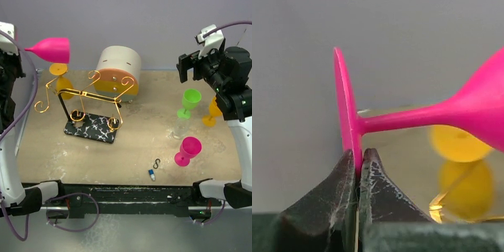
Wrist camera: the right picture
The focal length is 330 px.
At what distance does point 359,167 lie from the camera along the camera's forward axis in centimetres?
12.1

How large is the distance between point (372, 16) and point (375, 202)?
59.1 centimetres

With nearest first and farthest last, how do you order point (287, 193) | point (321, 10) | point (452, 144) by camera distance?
point (452, 144)
point (287, 193)
point (321, 10)

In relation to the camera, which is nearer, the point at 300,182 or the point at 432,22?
the point at 300,182

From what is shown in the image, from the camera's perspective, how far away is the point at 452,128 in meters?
0.39

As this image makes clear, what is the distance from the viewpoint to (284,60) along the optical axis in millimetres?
557

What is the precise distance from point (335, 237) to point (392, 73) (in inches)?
28.04

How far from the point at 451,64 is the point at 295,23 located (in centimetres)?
34.3

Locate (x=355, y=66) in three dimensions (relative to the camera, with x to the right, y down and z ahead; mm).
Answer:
(-53, -138, 745)

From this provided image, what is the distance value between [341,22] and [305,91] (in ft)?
0.51

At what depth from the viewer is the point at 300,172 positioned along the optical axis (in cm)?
58.4

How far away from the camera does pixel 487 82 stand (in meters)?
0.15

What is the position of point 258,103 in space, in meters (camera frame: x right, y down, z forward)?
(-0.178, -0.033, 0.480)

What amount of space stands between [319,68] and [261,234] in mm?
682

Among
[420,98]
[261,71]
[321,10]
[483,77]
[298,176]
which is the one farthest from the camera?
[420,98]

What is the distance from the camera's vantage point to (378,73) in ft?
2.49

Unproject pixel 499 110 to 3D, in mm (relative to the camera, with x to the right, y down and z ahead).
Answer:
(54, -7, 144)

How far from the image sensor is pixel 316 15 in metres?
0.64

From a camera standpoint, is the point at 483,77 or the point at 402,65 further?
the point at 402,65

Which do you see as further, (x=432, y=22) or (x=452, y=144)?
(x=432, y=22)

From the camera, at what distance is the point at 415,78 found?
760mm

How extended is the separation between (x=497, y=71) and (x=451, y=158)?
8.97 inches

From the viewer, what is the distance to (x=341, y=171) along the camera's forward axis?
112 millimetres
